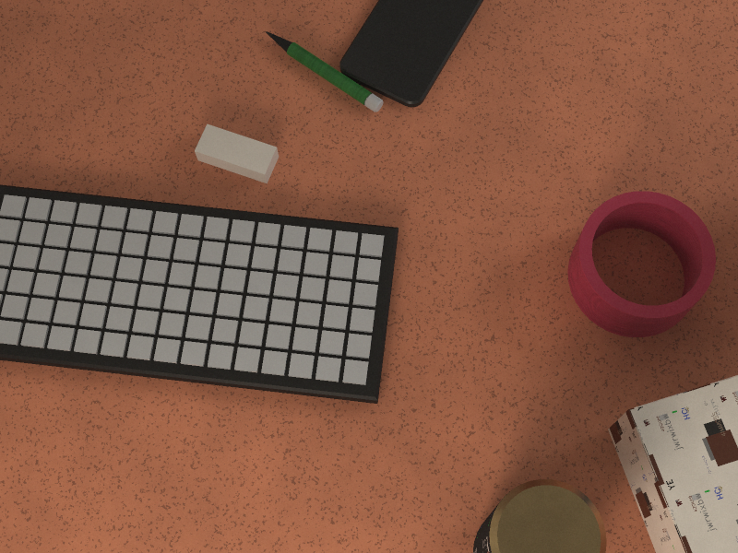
The marker at (329, 73) has a depth from the camera of 32 inches.
The block at (236, 153) sits 31 inches from the camera.
In this image, the depth of the keyboard at (195, 293) is roughly 30 inches.
The depth of the spot at pixel (56, 485) is 29 inches.
Straight-line distance, the spot at pixel (39, 256) to the marker at (329, 73): 10 inches.
